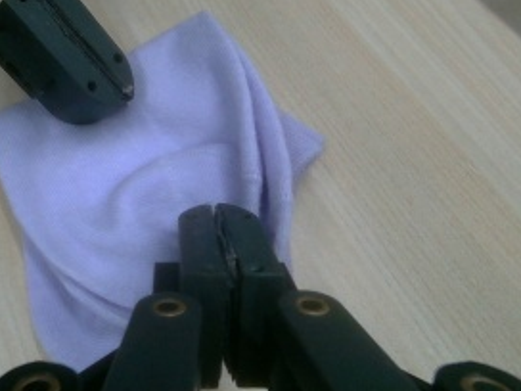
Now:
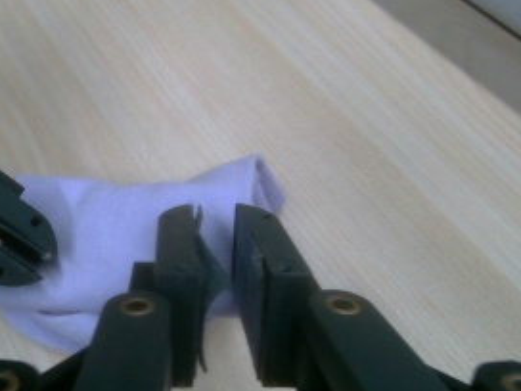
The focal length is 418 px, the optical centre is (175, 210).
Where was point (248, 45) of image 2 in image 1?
[321, 21]
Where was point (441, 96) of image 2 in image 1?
out of view
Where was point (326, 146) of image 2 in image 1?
[406, 148]
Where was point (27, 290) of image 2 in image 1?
moved
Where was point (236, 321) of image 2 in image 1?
hidden
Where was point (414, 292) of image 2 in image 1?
[503, 332]
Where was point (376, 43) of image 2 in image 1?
[469, 37]
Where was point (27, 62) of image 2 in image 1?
hidden
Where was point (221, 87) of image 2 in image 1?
[287, 65]
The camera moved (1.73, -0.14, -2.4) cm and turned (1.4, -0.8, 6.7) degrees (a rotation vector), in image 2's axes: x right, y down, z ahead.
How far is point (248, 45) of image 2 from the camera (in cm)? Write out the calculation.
Match in image 1: (321, 21)
Lens distortion: small
With the camera's turn undone = (321, 21) rotated by (-1.4, 0.8, -6.7) degrees = (304, 16)
Shift in x = 304 - 248 = 56 px
Pixels from centre = 304 - 175 = 129 px
Depth = (focal length × move right - pixels from centre × move ahead) / shift = (418 × 1.73 - 129 × (-2.4)) / 56 = (723.14 - (-309.6)) / 56 = 1032.74 / 56 = 18.4 cm
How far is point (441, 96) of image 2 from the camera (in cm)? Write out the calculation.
Match in image 1: out of view, so can't triangulate
Depth ≈ 16.6 cm
